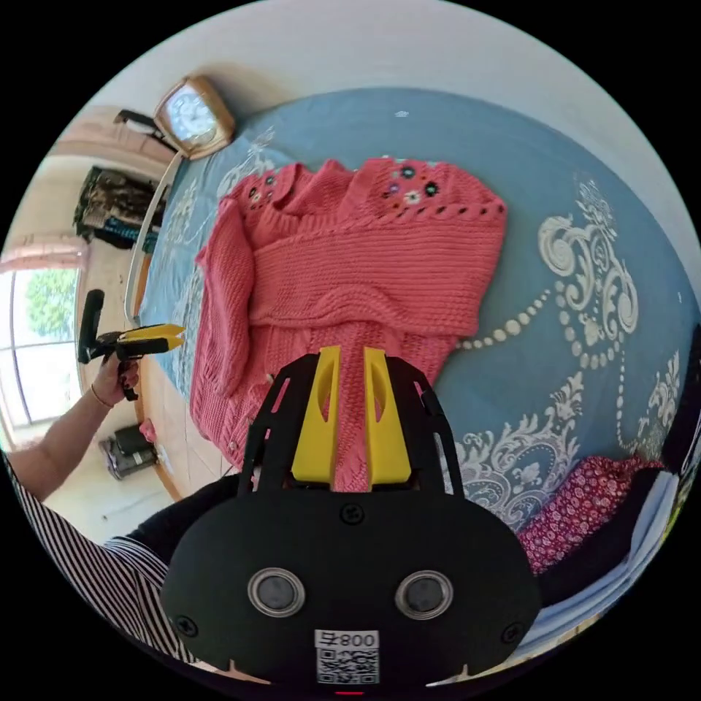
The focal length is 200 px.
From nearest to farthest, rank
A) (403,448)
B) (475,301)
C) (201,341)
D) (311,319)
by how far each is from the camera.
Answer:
1. (403,448)
2. (475,301)
3. (311,319)
4. (201,341)

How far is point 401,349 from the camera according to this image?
24.6cm

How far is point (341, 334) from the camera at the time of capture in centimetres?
27.0

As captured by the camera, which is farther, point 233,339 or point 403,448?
point 233,339

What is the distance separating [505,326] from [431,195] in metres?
0.192

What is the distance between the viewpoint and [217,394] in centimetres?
38.9

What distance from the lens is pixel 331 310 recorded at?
0.866 ft

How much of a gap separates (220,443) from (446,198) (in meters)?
0.617

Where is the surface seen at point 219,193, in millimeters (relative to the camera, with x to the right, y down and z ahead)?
(-362, -442, 373)

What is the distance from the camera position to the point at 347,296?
251 mm

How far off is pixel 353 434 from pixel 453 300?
0.708 feet

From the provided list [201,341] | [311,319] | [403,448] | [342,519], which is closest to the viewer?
[342,519]

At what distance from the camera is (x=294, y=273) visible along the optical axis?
28.6 cm

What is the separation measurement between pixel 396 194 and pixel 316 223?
4.88 inches

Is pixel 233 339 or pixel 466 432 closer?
pixel 466 432

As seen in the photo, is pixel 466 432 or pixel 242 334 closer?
pixel 466 432

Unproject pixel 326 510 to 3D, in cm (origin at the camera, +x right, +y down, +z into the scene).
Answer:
(-0.7, 4.1, 4.5)

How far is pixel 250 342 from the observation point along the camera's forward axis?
1.106ft

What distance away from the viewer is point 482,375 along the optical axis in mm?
224

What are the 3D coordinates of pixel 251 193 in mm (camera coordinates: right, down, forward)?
(-203, -327, 301)

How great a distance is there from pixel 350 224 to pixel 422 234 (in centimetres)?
9.9

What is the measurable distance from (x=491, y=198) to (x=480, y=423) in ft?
0.954

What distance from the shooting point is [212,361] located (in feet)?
1.247
